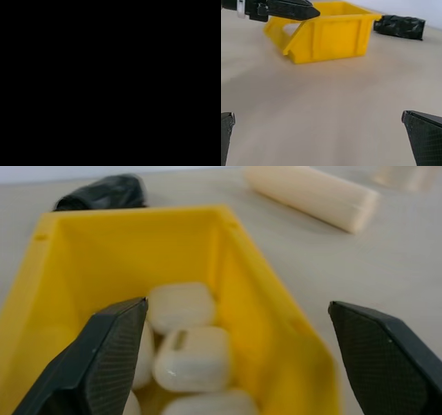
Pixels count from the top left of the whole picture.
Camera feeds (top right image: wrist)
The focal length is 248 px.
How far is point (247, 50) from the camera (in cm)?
46.3
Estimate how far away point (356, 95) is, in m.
0.345
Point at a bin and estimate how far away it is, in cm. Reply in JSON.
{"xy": [326, 36], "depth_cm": 40.9}
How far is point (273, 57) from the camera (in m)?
0.440
